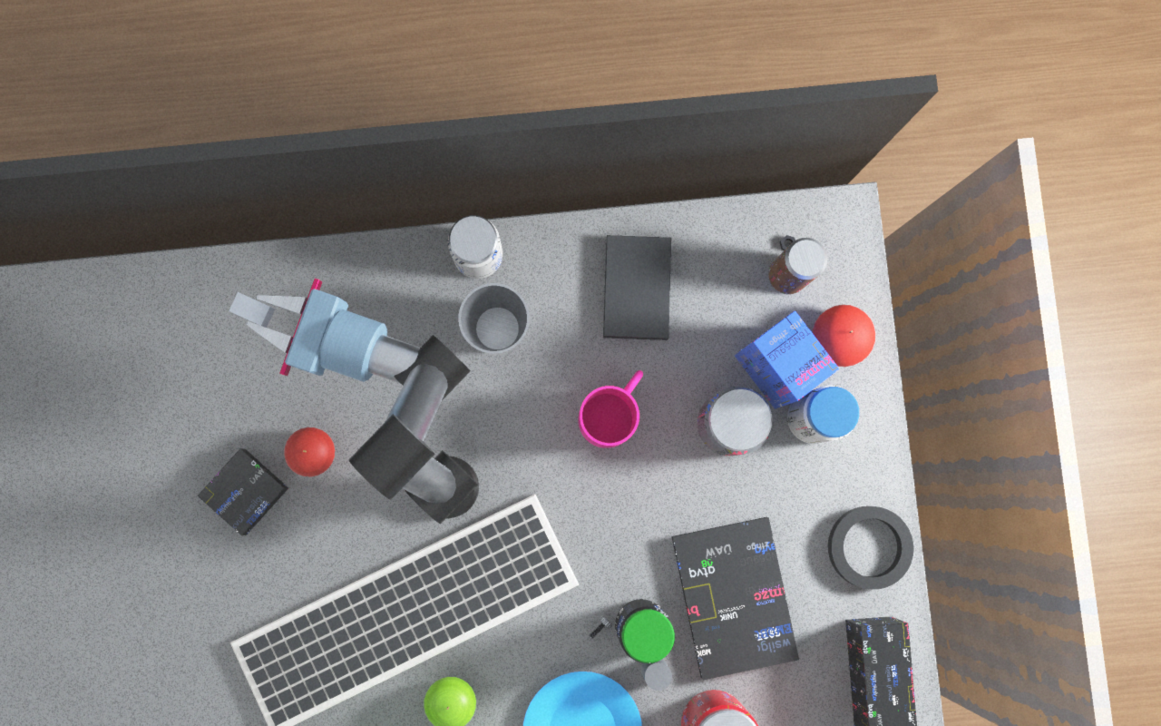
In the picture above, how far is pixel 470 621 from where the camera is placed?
1716 millimetres

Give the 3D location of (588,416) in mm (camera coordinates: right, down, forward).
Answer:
(10, 70, 1757)

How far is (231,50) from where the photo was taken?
98.04 inches

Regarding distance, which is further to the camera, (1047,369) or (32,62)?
(32,62)

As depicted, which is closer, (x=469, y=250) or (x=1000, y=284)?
(x=469, y=250)

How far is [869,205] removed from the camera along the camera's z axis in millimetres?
1796

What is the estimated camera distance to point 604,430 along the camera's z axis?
1756mm

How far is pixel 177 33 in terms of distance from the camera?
2491 mm

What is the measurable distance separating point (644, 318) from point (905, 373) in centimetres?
72.8

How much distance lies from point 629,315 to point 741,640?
444mm

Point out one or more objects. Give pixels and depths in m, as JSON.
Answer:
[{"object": "jar", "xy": [735, 421], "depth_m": 1.655}, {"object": "book", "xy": [735, 598], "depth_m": 1.721}]

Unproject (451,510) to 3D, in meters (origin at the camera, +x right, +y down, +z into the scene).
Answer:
(-0.157, 0.179, 1.624)

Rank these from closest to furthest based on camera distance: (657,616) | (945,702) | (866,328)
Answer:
(657,616)
(866,328)
(945,702)

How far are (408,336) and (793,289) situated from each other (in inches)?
20.02

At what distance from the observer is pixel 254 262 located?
177.1cm

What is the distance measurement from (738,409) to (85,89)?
149.5cm

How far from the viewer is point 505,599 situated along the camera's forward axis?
1720 millimetres

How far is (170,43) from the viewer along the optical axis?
2.489 meters
